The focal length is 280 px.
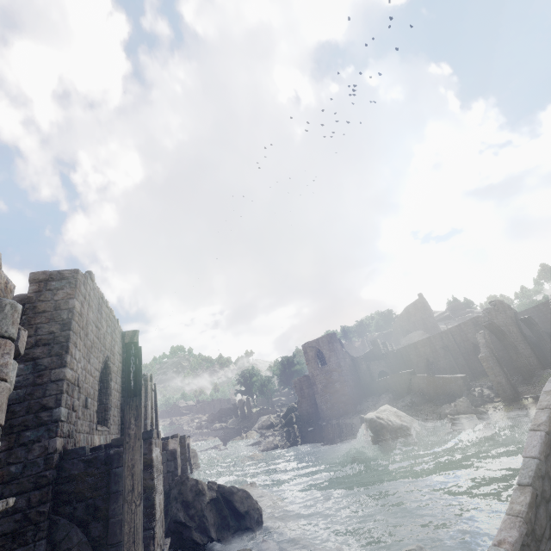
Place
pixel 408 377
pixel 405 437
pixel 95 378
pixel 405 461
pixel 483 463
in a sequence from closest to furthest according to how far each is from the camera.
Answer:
pixel 95 378, pixel 483 463, pixel 405 461, pixel 405 437, pixel 408 377

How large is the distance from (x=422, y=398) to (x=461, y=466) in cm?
1470

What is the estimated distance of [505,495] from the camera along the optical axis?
12445 mm

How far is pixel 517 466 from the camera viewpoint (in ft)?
49.5

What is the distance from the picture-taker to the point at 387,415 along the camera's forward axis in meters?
24.0

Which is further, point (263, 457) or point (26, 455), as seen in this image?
point (263, 457)

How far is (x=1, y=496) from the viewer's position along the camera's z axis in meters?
6.41

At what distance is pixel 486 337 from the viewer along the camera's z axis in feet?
81.3

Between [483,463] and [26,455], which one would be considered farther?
[483,463]

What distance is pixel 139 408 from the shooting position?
494 cm

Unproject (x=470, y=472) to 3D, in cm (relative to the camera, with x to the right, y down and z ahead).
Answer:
(1141, 1151, 1612)

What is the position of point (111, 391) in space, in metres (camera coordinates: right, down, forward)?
(-8.33, 5.88, 13.99)

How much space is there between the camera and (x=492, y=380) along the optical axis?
2316 cm

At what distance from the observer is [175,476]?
14.5m

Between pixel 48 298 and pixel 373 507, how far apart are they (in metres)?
17.2

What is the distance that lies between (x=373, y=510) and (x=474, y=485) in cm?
568

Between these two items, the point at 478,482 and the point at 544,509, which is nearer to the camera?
the point at 544,509

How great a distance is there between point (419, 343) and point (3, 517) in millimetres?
45823

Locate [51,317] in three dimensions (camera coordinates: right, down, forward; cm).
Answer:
(-686, 128, 843)

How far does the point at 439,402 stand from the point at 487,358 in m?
7.67

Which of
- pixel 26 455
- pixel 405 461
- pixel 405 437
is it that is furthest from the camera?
pixel 405 437

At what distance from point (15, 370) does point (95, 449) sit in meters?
5.56

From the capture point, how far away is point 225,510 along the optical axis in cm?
1090
